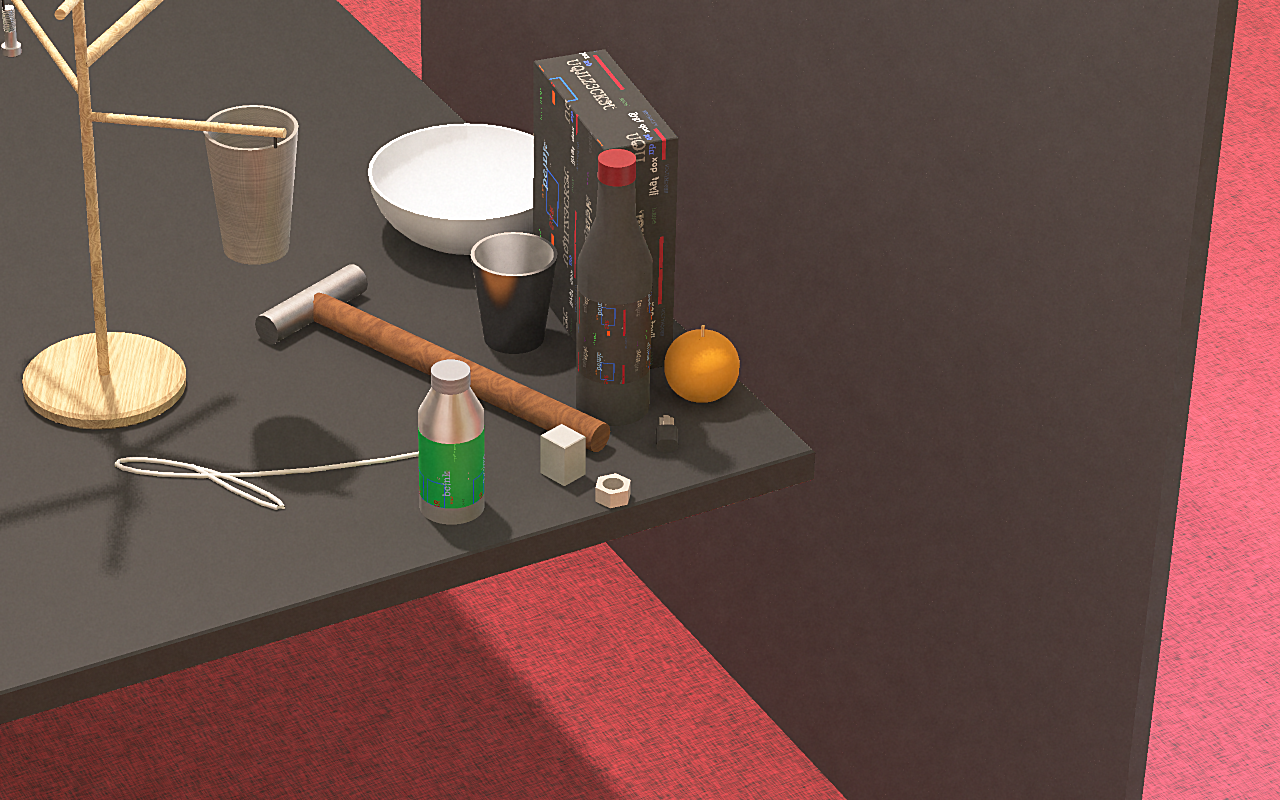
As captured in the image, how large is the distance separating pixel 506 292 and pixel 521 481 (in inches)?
7.62

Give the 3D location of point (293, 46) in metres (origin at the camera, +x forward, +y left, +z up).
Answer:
(3.485, 0.333, 0.340)

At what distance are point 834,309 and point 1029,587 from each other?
1.222ft

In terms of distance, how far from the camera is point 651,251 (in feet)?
9.664

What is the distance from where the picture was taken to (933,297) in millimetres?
3391

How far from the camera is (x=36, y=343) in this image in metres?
3.023

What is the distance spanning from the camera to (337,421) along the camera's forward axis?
2.932 metres

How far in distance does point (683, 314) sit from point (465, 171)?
0.676 meters

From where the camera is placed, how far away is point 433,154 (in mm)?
3231

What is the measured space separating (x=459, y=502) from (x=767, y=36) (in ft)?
2.968

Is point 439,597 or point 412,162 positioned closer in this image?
point 412,162

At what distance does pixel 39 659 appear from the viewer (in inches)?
104.60

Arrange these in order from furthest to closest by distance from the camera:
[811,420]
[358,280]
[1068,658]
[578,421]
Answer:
[811,420], [1068,658], [358,280], [578,421]

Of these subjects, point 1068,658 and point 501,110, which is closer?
point 1068,658

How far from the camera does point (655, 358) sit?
9.855ft

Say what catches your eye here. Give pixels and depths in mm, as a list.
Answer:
- hammer [416, 352]: 2983 mm

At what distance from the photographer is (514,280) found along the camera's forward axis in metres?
2.974

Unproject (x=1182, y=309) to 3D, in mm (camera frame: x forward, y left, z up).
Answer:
(3029, -454, 76)
